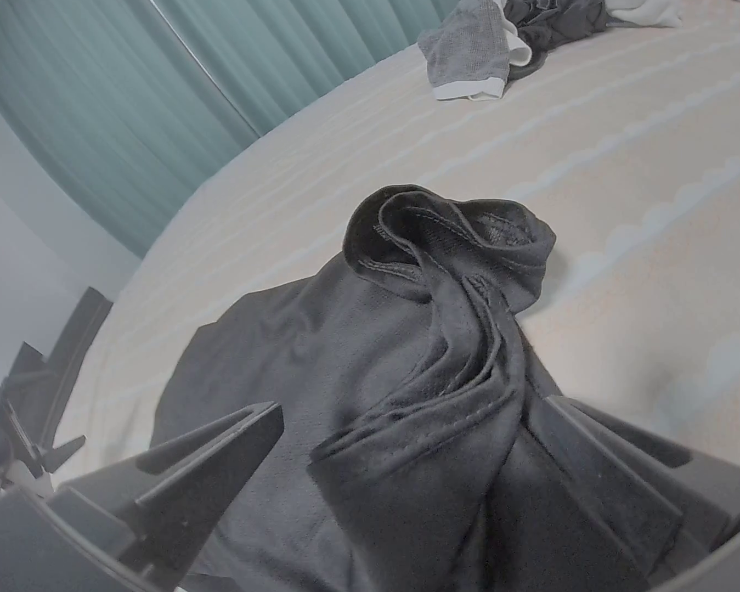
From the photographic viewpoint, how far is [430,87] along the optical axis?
0.391 m

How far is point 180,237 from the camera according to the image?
2.448ft

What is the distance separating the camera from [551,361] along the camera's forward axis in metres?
0.109

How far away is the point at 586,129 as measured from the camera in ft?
0.536

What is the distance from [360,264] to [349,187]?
0.200m

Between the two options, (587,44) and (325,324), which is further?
(587,44)

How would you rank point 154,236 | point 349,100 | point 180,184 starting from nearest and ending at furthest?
point 349,100 → point 180,184 → point 154,236

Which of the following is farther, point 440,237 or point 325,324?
point 325,324

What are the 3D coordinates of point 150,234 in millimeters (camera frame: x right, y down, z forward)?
(-1811, -453, 1994)

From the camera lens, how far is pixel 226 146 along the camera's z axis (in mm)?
1531

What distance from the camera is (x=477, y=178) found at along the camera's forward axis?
20.2 cm

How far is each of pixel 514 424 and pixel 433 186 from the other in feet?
0.636

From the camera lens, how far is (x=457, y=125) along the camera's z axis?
0.267 m

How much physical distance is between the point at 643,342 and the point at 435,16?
1.719 meters

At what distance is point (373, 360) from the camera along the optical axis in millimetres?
134

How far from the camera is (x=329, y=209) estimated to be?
0.999ft

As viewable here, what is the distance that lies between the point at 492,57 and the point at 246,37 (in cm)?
153.6

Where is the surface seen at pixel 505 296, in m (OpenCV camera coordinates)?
(0.061, 0.001, 0.121)

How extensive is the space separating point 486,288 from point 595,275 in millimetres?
59

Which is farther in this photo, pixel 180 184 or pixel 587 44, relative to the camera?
pixel 180 184

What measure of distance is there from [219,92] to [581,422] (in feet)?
6.282

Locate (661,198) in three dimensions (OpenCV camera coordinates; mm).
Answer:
(166, -52, 105)

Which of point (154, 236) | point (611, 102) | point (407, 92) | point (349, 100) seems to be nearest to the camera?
point (611, 102)
